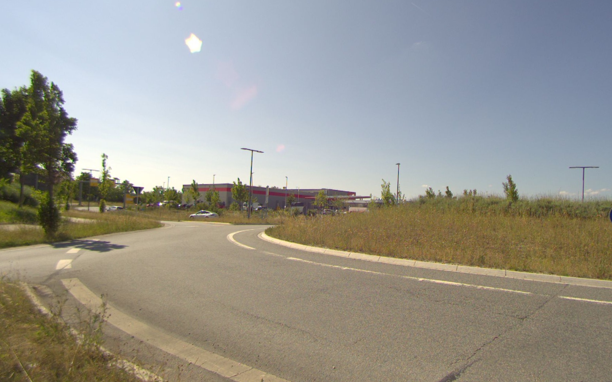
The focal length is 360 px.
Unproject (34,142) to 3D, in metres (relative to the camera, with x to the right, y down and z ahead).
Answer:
(-10.60, -1.83, 14.48)

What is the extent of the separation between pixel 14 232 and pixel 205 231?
7.08 meters

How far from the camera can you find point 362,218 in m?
16.3

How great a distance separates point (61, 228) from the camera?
1479 cm

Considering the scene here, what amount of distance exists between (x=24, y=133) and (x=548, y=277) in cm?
1723

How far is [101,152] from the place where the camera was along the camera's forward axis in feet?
120

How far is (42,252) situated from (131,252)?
2.20 m

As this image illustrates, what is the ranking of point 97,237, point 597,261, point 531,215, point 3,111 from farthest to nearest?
point 3,111, point 97,237, point 531,215, point 597,261

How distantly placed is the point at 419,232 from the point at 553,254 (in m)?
4.53

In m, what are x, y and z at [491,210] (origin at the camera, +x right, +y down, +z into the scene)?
(7.25, 0.72, 13.71)

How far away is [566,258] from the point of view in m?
7.88

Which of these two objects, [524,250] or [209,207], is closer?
[524,250]

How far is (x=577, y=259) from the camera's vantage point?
8734 mm

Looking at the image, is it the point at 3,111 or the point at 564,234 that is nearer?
the point at 564,234

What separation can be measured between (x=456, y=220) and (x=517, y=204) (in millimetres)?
3373

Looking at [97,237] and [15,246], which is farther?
[97,237]

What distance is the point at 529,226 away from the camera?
11469 millimetres

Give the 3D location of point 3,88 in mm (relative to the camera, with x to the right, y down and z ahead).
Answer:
(-18891, -6159, 23323)

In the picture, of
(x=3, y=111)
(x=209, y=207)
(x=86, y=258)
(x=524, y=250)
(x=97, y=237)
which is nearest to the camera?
(x=86, y=258)

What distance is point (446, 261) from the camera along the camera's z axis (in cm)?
835

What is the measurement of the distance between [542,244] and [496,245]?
1.26 metres

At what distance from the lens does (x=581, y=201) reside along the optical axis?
1397cm

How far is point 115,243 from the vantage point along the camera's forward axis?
38.3 feet
